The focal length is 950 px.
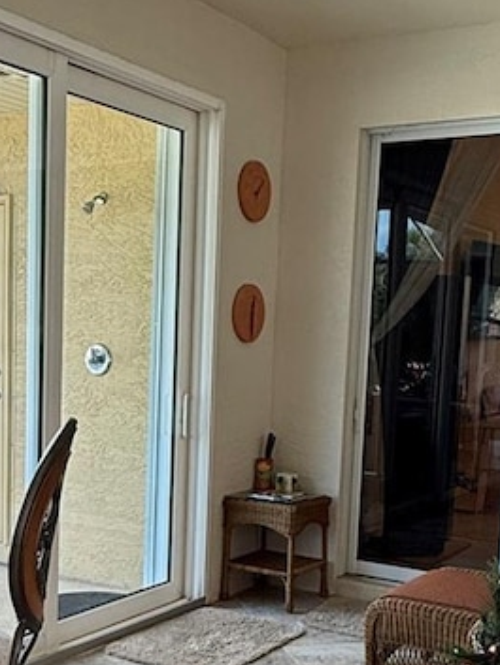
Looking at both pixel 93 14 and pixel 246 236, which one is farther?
pixel 246 236

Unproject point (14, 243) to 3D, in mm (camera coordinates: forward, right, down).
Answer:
(4909, -1214, -445)

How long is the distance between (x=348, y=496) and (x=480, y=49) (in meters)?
2.36

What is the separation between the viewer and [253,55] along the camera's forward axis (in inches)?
201

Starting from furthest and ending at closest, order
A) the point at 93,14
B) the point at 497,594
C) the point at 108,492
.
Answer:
the point at 108,492 > the point at 93,14 > the point at 497,594

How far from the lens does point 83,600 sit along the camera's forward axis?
4.22 meters

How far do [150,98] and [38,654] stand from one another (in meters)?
2.52

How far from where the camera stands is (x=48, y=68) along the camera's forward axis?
12.5 feet

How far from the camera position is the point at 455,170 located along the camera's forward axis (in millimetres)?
5165

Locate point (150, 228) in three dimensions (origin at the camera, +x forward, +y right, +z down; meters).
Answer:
(4.72, -0.49, -0.49)

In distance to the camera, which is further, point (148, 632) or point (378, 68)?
point (378, 68)

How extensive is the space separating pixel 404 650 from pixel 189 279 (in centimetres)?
214

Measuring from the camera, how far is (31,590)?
1727 mm

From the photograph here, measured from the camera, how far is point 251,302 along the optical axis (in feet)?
16.9

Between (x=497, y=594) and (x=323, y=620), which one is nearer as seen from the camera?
(x=497, y=594)

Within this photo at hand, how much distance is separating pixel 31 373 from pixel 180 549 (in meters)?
1.42

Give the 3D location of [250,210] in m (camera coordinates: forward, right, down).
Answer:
(5.08, -0.01, -0.62)

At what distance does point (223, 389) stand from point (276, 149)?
4.50ft

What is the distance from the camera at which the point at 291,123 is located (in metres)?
5.40

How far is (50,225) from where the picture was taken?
3.84m

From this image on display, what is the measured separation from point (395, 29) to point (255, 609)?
3.00 metres

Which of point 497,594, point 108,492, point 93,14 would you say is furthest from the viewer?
point 108,492

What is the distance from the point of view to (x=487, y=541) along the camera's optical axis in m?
4.92
